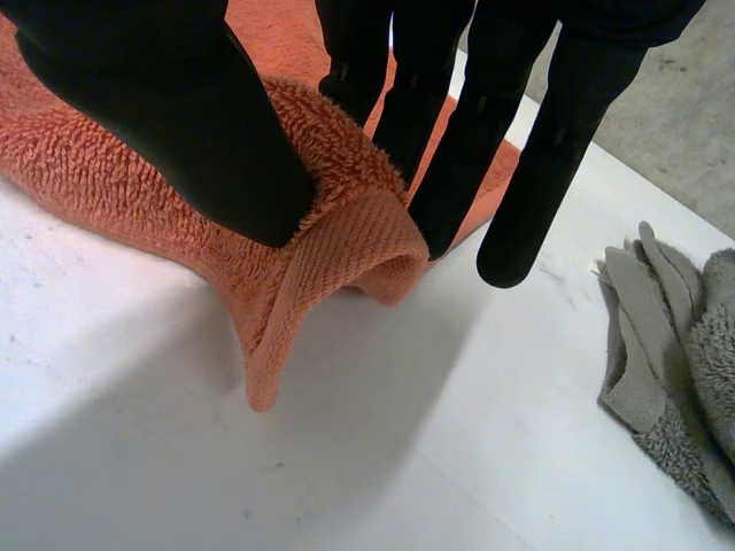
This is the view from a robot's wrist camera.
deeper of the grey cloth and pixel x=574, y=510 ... the grey cloth
